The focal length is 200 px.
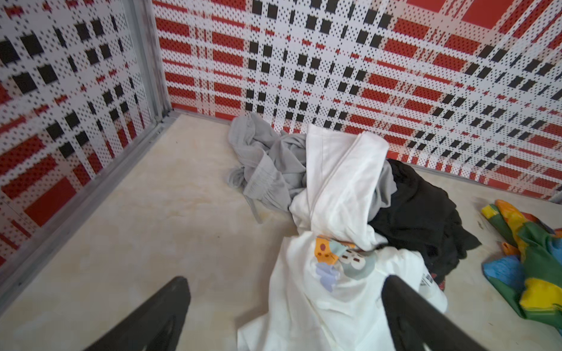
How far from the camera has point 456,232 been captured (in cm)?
29.4

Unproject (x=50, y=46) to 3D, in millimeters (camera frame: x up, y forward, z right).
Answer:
(166, 283, -318)

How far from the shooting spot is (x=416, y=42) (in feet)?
1.35

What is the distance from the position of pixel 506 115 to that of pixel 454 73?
19.8cm

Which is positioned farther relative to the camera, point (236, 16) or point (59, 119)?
point (236, 16)

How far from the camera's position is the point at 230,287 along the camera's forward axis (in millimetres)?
271

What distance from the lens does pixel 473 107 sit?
0.49m

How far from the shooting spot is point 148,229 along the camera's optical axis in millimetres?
304

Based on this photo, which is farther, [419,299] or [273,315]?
[273,315]

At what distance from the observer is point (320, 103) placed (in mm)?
524

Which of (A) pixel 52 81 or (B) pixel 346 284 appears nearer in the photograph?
(B) pixel 346 284

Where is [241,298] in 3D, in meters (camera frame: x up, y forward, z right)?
(-0.149, 0.265, -0.051)

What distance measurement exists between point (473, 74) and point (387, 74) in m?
0.18

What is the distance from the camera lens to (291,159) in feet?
1.08

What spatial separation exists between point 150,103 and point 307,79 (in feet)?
1.29

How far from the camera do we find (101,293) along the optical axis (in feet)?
0.80

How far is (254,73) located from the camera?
482 millimetres

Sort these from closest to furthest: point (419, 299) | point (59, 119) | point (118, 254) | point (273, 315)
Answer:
1. point (419, 299)
2. point (273, 315)
3. point (118, 254)
4. point (59, 119)

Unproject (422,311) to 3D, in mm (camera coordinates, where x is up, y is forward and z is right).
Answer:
(-44, 70, 49)

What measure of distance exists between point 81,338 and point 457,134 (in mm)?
808

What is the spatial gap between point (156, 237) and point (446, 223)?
1.406ft

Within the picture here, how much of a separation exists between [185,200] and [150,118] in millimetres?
300

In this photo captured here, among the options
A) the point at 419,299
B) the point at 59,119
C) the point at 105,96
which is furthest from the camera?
the point at 105,96
